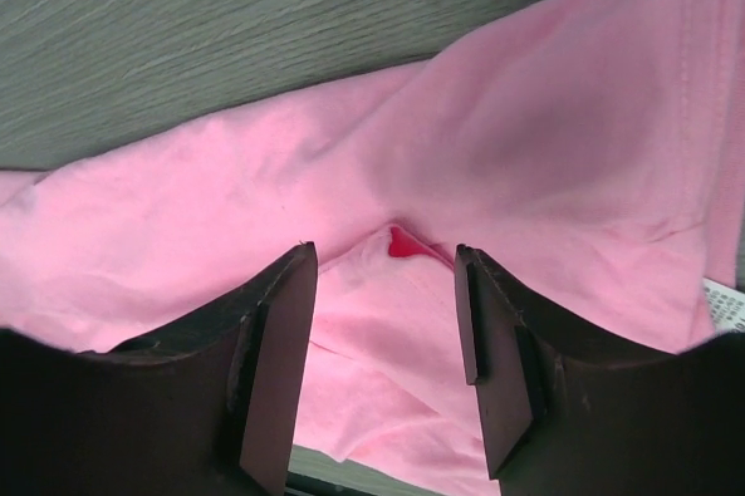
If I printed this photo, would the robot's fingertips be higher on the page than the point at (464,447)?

Yes.

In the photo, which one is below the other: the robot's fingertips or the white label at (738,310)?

In the photo, the white label at (738,310) is below the robot's fingertips.

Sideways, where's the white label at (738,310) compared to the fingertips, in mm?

Taken left-right from the claw, the white label at (738,310) is located 119 millimeters right.

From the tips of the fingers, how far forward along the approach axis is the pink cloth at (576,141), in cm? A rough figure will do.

The gripper's remaining advance to be level with the pink cloth at (576,141) is 2 centimeters.

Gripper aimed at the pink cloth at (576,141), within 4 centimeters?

No

